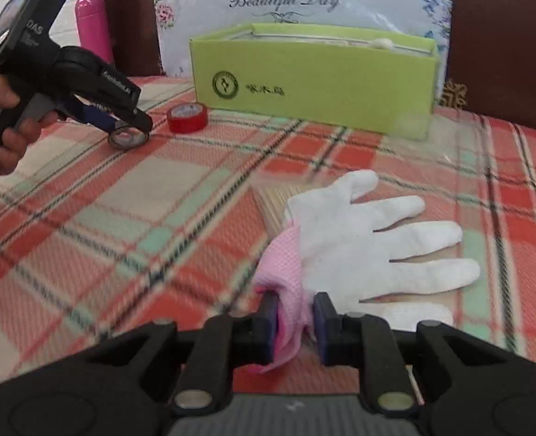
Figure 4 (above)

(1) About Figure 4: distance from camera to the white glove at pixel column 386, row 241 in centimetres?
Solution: 20.0 centimetres
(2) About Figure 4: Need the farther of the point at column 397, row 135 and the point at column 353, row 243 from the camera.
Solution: The point at column 397, row 135
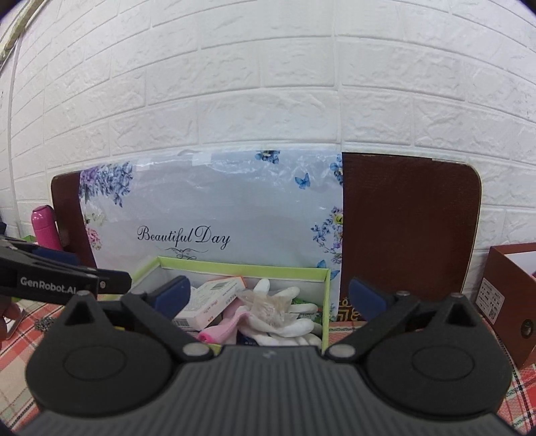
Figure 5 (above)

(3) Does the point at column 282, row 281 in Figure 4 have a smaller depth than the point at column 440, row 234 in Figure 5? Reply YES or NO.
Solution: YES
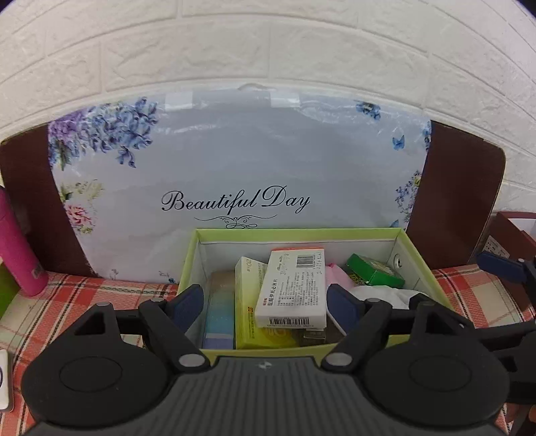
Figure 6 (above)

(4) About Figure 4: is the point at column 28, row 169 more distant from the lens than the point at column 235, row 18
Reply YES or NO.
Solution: NO
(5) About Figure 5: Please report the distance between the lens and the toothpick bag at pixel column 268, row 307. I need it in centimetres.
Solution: 25.3 centimetres
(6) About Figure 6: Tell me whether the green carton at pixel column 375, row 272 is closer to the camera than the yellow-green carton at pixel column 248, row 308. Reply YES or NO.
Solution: NO
